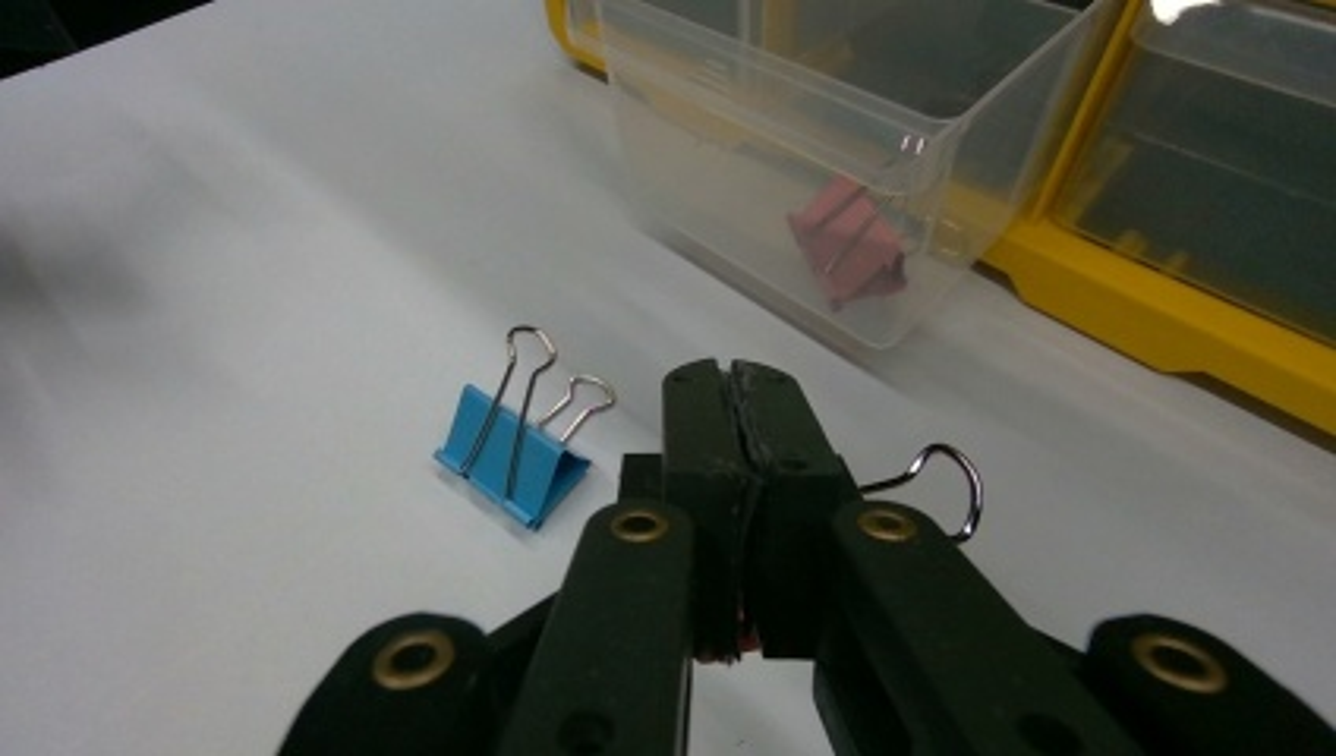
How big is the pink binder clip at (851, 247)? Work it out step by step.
Actual size ≈ 3.2 cm
Edges: (822, 194), (877, 294)
Size in pixels = sqrt((877 - 822)^2 + (294 - 194)^2) = 114 px
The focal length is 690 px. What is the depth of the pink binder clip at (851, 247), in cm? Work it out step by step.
Depth = focal length * actual size / size in pixels = 690 * 3.2 / 114 = 19.4 cm
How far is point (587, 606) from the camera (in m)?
0.060
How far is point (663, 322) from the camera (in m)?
0.250
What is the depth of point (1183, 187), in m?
0.195
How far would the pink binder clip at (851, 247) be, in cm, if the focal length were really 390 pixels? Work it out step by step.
Depth = focal length * actual size / size in pixels = 390 * 3.2 / 114 = 10.9 cm
